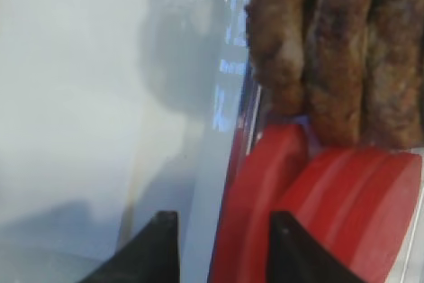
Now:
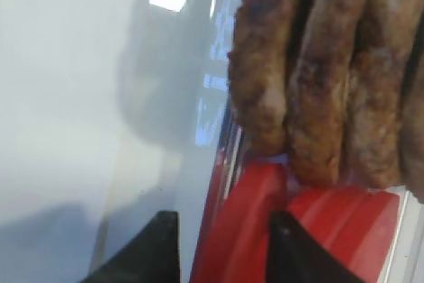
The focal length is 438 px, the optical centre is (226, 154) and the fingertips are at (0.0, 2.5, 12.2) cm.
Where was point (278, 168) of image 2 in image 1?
[298, 129]
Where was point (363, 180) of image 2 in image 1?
[384, 141]
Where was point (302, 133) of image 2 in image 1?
[321, 88]
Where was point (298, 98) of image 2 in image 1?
[316, 51]
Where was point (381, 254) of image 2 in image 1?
[404, 217]
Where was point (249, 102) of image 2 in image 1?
[268, 55]
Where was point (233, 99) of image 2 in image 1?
[252, 54]
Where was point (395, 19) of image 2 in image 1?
out of view
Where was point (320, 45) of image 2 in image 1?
out of view
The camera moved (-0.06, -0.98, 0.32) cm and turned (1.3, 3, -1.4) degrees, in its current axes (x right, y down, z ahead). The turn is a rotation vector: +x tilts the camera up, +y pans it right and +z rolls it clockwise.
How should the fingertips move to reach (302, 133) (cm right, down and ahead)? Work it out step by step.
Match in image 1: (321, 88)
Lens distortion: small
Without the rotation = (321, 88) rotated by (-1.3, -3, 1.4) degrees = (298, 101)
Shift in y = 101 - 133 = -32 px
Pixels from centre = 101 - 154 = -53 px
Depth = (focal length * move down - pixels from centre * move ahead) / shift = (438 * (-0.98) - (-53) * 0.32) / (-32) = (-429.24 - (-16.96)) / (-32) = -412.28 / (-32) = 12.9 cm
Right of the camera = (x - centre x) * depth / focal length = (302 - 226) * 12.9 / 438 = 2.2 cm
Down from the camera = (y - centre y) * depth / focal length = (133 - 154) * 12.9 / 438 = -0.6 cm
From the fingertips = (right, down, depth) - fingertips = (2.2, -0.6, 12.9) - (0.0, 2.5, 12.2) = (2.2, -3.1, 0.7) cm
If I closed now, would that point be between the fingertips? no
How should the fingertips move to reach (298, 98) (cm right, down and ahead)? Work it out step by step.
Match in image 1: (316, 51)
Lens distortion: small
Without the rotation = (316, 51) rotated by (-1.3, -3, 1.4) degrees = (294, 64)
Shift in y = 64 - 98 = -34 px
Pixels from centre = 64 - 154 = -90 px
Depth = (focal length * move down - pixels from centre * move ahead) / shift = (438 * (-0.98) - (-90) * 0.32) / (-34) = (-429.24 - (-28.8)) / (-34) = -400.44 / (-34) = 11.8 cm
Right of the camera = (x - centre x) * depth / focal length = (298 - 226) * 11.8 / 438 = 1.9 cm
Down from the camera = (y - centre y) * depth / focal length = (98 - 154) * 11.8 / 438 = -1.5 cm
From the fingertips = (right, down, depth) - fingertips = (1.9, -1.5, 11.8) - (0.0, 2.5, 12.2) = (1.9, -4.0, -0.4) cm
If I closed now, would that point be between the fingertips? no
